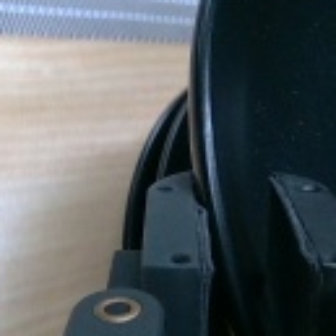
Query: Tell me the distance between the camera and point <321, 319>. No need to be exact. Don't use digits.
Result: Eight centimetres.
Query: Which one is more in the foreground, point <118, 165> or point <246, 100>?
Result: Point <246, 100>.
Query: What depth does the camera see point <277, 89> at? No need to be exact. Don't use digits.
Result: Seventeen centimetres.
Query: Is point <303, 259> nearer than 4 centimetres to the camera or not? Return a boolean.
Result: False
Query: Is the gap between the camera and point <6, 290> smaller than 20 centimetres? Return a boolean.
Result: True
Query: From this vantage point, how far off is point <212, 126>? No need to be exact. Don't use digits.
Result: Ten centimetres.
